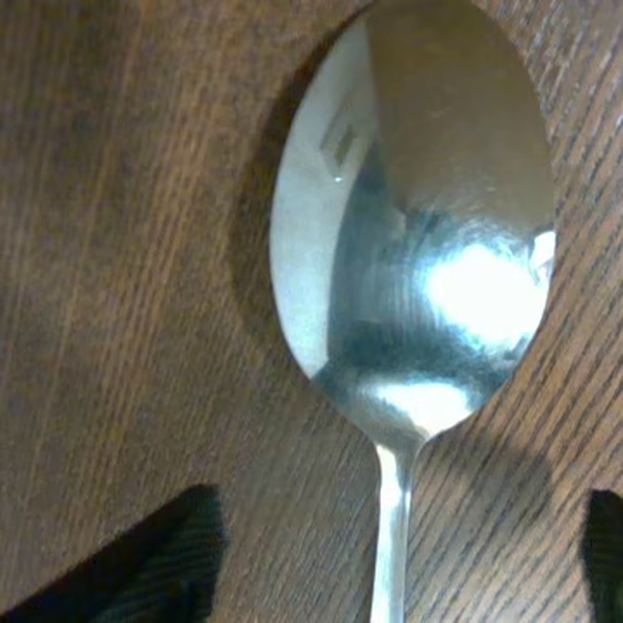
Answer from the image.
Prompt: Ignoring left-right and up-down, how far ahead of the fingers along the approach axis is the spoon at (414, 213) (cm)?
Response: ~1.2 cm

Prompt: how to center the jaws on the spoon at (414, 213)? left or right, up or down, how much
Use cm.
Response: 0.3 cm to the right and 4.9 cm up

